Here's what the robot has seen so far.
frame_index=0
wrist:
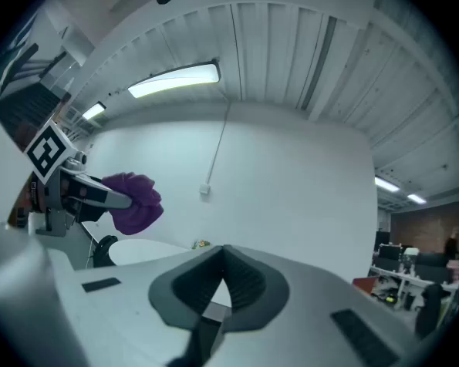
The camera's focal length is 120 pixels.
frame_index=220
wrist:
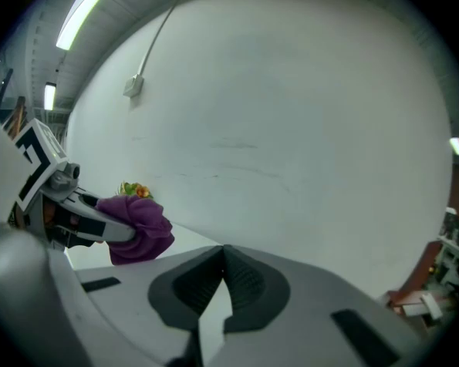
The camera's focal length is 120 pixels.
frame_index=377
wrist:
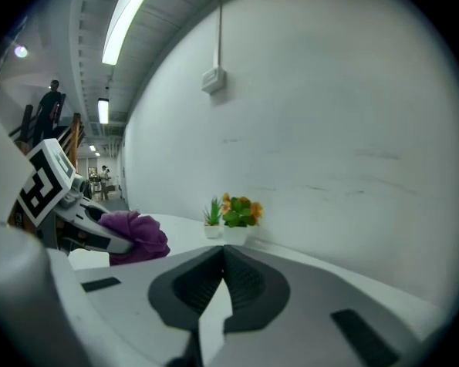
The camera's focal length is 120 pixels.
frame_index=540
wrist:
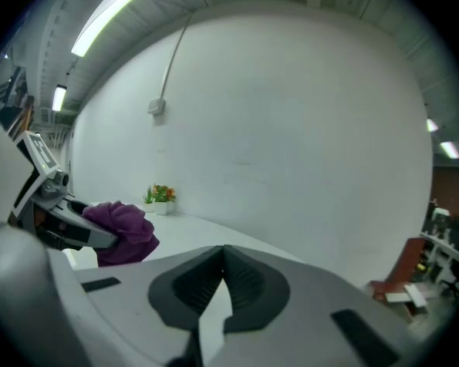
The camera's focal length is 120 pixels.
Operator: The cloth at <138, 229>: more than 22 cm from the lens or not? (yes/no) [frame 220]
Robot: No.
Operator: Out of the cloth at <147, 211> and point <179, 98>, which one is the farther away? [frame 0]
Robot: Point <179, 98>, it's more distant.
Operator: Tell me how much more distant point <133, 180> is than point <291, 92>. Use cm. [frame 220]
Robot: Approximately 16.0 cm.
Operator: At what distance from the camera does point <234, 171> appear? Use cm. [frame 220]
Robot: Approximately 30.7 cm.
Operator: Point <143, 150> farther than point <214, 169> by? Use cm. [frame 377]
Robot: Around 61.1 cm deeper.
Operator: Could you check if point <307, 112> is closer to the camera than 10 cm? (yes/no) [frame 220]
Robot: No.
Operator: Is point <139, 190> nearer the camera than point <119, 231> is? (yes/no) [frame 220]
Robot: No.
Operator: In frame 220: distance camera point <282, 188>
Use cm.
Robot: Maybe 28.1 cm.
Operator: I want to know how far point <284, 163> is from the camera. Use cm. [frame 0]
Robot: Somewhere near 105.8 cm.
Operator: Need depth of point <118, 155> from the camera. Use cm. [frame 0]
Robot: About 147.8 cm.
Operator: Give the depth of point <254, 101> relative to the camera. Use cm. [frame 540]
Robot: Looks like 44.6 cm.
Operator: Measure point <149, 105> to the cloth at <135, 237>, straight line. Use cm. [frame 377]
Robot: Looks like 142.5 cm.
